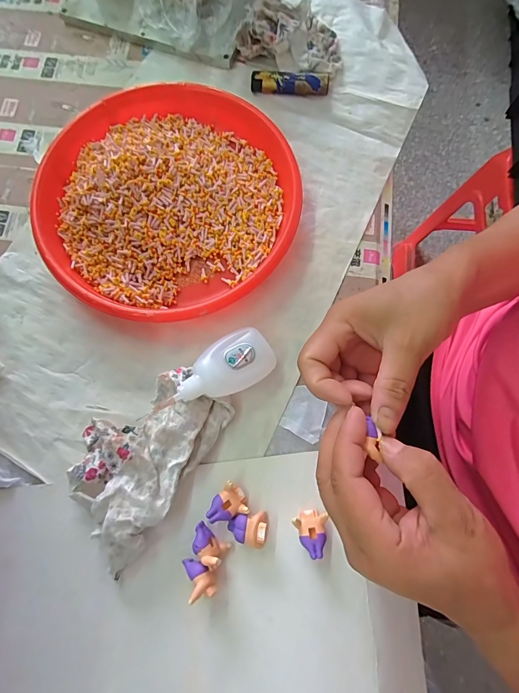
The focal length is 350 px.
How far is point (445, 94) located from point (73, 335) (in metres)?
1.473

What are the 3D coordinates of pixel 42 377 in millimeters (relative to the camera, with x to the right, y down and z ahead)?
(-188, 26, 305)

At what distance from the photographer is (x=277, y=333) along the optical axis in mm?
316

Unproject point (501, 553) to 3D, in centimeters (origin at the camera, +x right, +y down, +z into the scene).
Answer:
(12.7, 10.9, 18.5)

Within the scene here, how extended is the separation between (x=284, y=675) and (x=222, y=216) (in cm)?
36.4

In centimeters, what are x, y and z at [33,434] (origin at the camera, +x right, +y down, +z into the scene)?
(-18.7, 7.3, 29.2)

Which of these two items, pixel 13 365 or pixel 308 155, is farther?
pixel 308 155

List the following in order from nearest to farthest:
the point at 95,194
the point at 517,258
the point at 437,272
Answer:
1. the point at 437,272
2. the point at 517,258
3. the point at 95,194

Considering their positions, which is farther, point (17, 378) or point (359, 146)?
point (359, 146)

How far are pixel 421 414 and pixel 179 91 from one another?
0.399 meters

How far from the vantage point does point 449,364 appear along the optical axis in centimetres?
35.4

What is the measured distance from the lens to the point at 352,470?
198 mm

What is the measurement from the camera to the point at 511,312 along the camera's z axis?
1.033ft

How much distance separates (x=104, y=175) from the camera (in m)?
0.304

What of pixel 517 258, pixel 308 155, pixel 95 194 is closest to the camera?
pixel 517 258

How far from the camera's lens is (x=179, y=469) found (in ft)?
0.886

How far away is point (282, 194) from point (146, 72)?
217 mm

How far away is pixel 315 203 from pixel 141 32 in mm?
276

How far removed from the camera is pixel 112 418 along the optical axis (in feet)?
0.965

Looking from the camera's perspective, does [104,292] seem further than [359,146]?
No

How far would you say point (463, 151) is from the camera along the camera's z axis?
117.1cm

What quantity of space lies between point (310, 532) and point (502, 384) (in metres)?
0.196

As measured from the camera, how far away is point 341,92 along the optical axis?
371 mm
